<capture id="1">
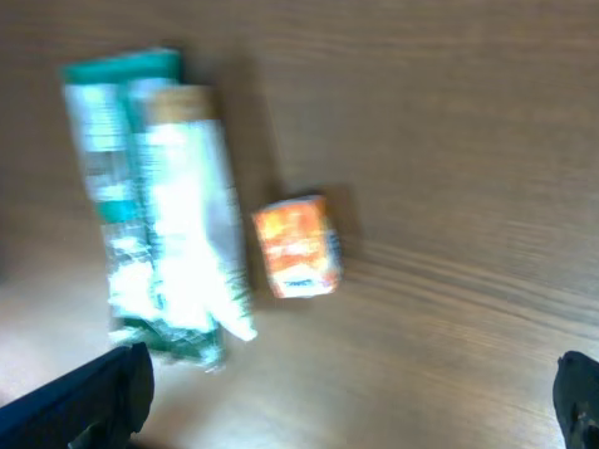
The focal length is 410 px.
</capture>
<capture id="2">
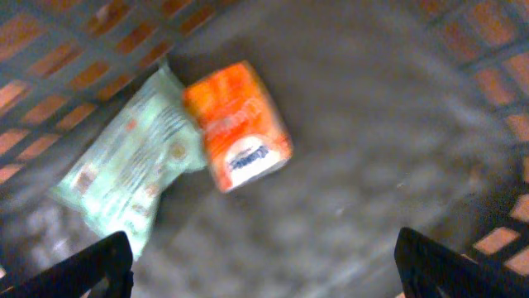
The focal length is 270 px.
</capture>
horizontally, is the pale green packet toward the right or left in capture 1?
left
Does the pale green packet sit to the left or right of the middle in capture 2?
left
